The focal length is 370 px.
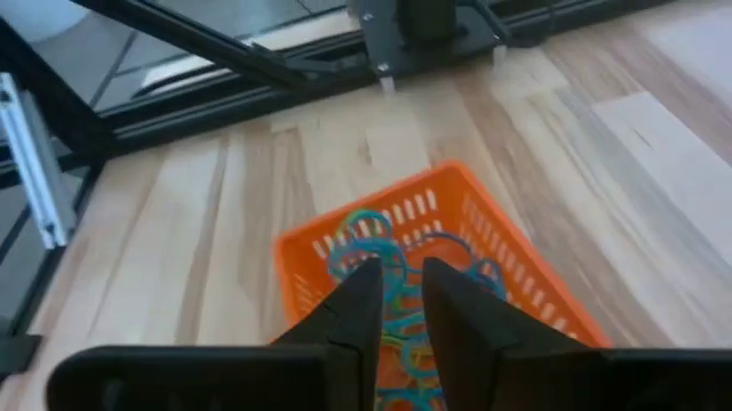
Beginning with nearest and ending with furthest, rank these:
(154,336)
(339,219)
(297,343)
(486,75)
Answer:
(297,343)
(339,219)
(154,336)
(486,75)

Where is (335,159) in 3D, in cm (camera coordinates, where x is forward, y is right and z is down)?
(31.5, -2.8, -4.1)

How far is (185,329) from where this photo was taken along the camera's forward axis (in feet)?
0.803

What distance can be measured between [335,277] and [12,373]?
0.782ft

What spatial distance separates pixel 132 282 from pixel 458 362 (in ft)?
0.941

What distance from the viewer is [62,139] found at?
0.357 meters

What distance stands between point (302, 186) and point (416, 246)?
0.391ft

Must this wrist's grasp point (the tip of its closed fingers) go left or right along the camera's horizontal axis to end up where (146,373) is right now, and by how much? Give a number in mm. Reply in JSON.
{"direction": "left", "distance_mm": 32}

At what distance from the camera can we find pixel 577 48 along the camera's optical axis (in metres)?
0.335

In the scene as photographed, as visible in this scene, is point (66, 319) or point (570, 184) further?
point (66, 319)

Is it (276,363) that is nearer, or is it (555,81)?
(276,363)

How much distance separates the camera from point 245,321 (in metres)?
0.238

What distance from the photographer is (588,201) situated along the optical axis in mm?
237

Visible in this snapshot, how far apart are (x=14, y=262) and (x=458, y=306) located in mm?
420

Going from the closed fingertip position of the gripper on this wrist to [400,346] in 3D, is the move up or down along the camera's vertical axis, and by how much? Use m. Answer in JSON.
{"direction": "down", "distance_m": 0.056}

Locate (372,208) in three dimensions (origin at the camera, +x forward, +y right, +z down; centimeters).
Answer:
(20.5, 0.2, 0.1)

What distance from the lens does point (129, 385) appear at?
3.6 centimetres

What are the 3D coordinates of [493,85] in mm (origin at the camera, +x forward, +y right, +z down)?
(330, 111, -109)

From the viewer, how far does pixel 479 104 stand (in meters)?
0.317

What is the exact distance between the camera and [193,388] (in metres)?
0.036

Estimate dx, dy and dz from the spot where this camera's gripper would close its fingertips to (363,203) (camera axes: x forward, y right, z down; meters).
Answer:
(0.093, -0.014, -0.020)

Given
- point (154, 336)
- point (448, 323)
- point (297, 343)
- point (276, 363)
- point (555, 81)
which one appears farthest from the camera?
point (555, 81)

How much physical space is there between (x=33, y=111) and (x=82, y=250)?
0.132m

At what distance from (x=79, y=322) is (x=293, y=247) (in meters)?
0.195

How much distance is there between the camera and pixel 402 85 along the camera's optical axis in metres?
0.359

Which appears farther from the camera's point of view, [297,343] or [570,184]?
[570,184]

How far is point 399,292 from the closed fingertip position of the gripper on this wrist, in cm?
11.2
